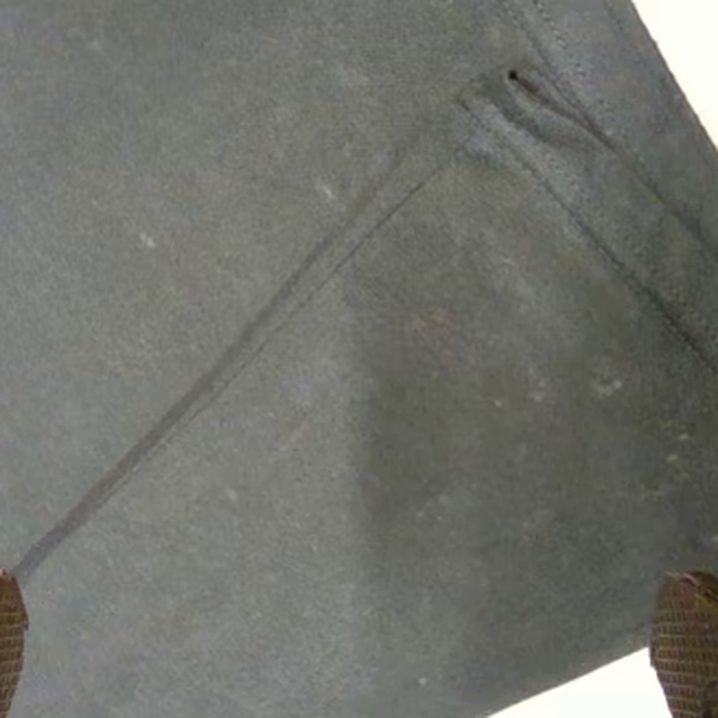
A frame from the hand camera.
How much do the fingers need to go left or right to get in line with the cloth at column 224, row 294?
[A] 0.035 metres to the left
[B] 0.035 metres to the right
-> A
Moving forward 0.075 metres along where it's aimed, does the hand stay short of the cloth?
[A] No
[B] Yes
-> B
